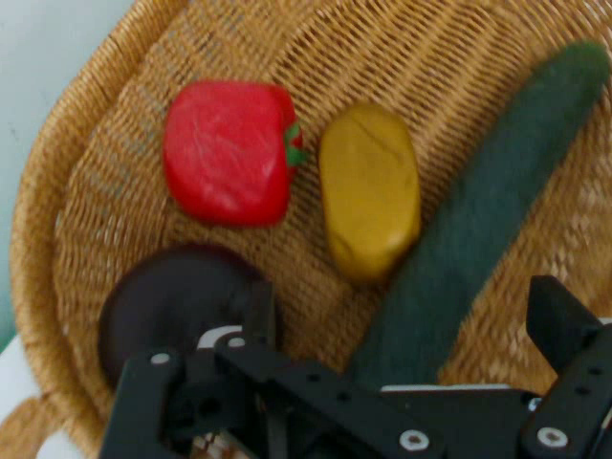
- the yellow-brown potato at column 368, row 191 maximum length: 8.8 cm
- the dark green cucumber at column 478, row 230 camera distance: 27.6 cm
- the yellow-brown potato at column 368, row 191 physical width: 4.7 cm
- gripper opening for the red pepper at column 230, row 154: 7.1 cm
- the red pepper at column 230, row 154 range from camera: 26.9 cm
